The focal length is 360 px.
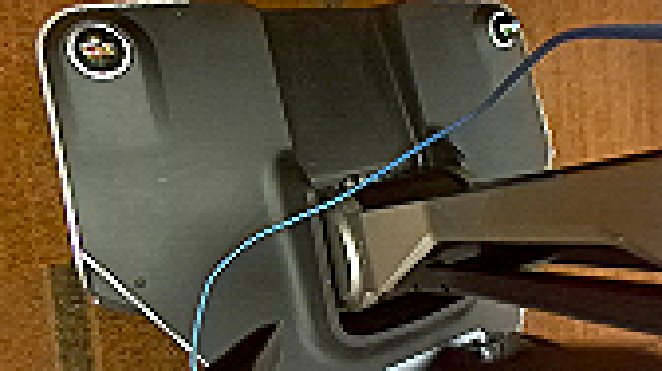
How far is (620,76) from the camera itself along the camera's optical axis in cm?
111.7

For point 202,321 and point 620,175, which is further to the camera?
point 202,321

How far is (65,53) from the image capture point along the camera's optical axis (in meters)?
0.342

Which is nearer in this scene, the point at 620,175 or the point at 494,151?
the point at 620,175

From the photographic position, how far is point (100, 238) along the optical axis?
0.342 meters

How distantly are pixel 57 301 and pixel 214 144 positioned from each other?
0.442 metres

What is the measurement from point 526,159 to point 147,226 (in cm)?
52.0

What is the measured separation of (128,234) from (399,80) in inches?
15.20

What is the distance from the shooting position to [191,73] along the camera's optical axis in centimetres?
38.7

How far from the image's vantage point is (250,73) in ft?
1.331

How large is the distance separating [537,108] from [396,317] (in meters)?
0.392

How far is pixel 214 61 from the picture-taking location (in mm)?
396

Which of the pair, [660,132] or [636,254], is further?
[660,132]

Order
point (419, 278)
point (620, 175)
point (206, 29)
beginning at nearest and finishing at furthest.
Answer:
point (620, 175) < point (419, 278) < point (206, 29)

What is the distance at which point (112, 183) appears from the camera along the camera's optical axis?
35.0 cm

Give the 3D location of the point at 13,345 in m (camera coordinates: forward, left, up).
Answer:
(0.556, 0.493, -0.249)

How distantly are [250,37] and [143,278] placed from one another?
0.282 metres

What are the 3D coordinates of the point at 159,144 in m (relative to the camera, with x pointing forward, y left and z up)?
(0.369, 0.177, 0.043)

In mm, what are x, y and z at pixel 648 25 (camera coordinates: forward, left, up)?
(149, -132, 67)

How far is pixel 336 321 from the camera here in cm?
39.0

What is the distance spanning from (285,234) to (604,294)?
28.0 centimetres

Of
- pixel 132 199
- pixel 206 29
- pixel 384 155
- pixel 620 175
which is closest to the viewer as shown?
pixel 620 175

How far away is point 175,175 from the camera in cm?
37.0
